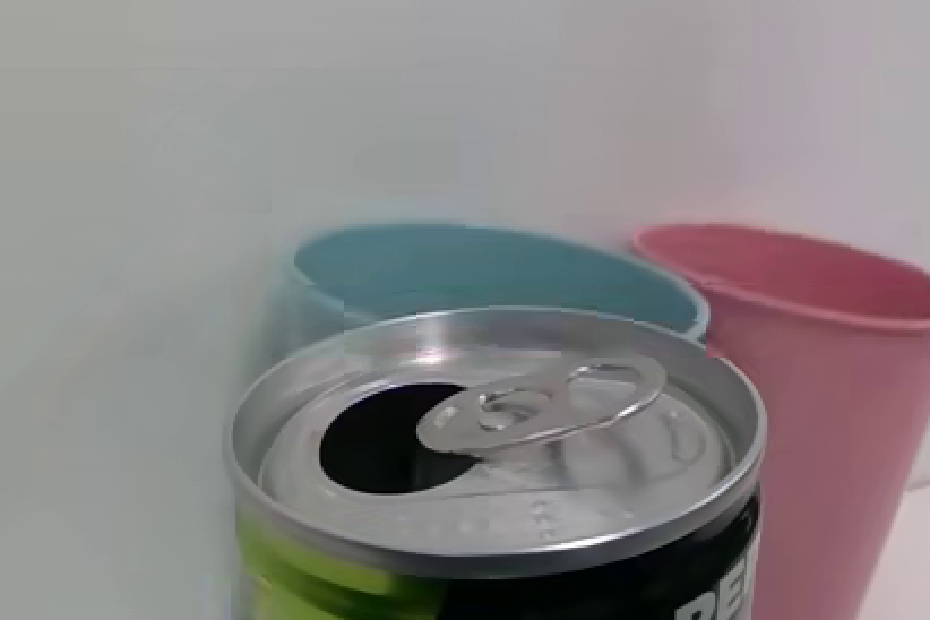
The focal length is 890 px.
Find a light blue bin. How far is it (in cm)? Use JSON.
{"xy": [535, 270], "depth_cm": 42.6}
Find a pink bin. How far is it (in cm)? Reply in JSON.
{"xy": [847, 369], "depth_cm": 37.9}
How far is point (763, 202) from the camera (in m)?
0.522
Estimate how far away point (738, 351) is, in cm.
38.6
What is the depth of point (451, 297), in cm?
42.5
